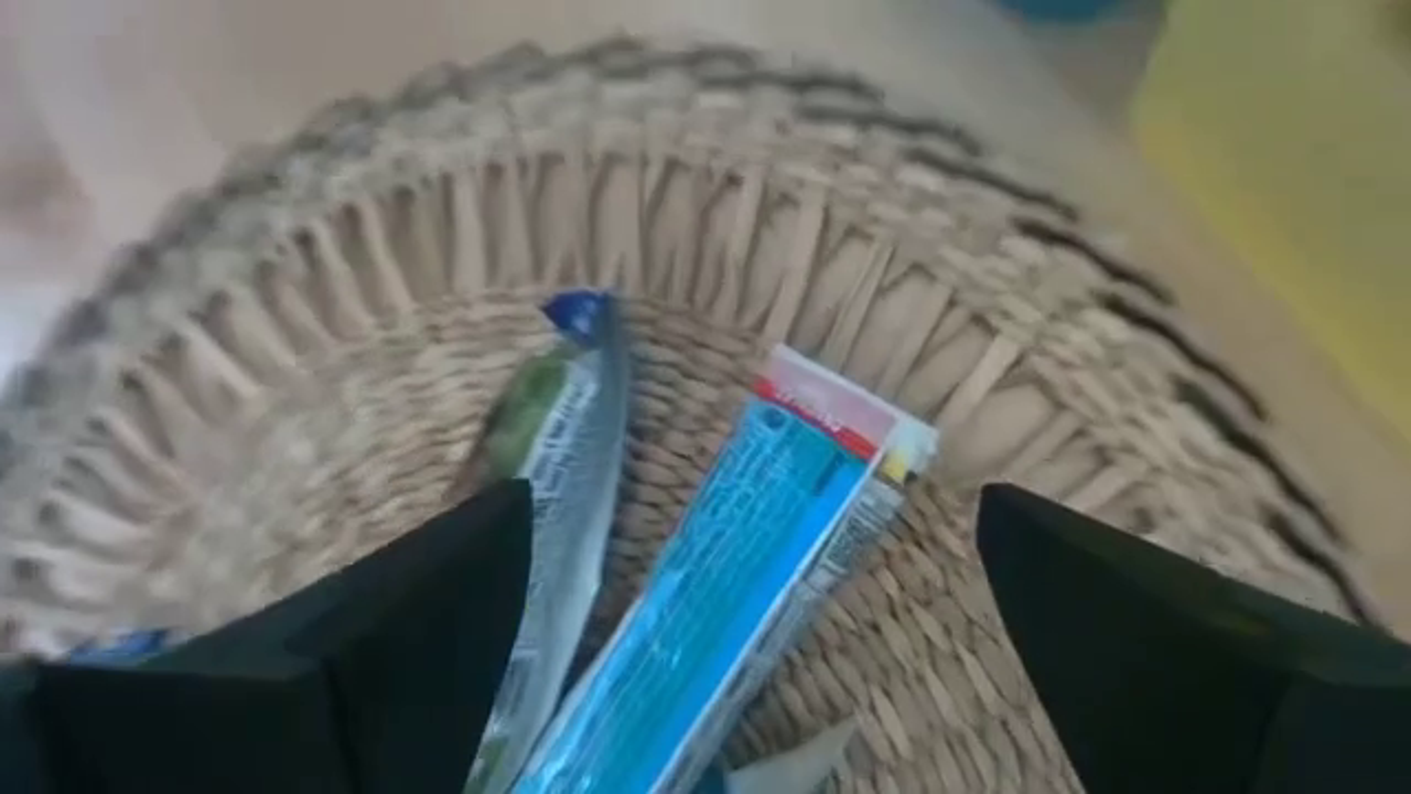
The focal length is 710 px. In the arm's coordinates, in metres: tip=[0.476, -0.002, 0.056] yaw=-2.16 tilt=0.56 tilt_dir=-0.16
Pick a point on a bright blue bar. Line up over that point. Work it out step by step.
Bright blue bar: pixel (750, 585)
Going straight down, the gripper lands at: (803, 510)
Error right in the picture ≈ -0.010 m
Error up in the picture ≈ -0.015 m
Picture right, in the arm's axes = (cos(yaw), sin(yaw)) = (cos(-2.16), sin(-2.16)) = (-0.556, -0.831)
Picture up, in the arm's axes = (-sin(yaw), cos(yaw)) = (0.831, -0.556)
Move = error right * picture right + error up * picture up = -0.010 * (-0.556, -0.831) + (-0.015) * (0.831, -0.556) = (-0.007, 0.017) m
Target = tip + move = (0.476, -0.002) + (-0.007, 0.017) = (0.469, 0.015) m
Distance to move = sqrt((-0.007)^2 + 0.017^2) = 0.018 m
Lined up to begin with (within 0.02 m)? 0.018 < 0.02, so yes
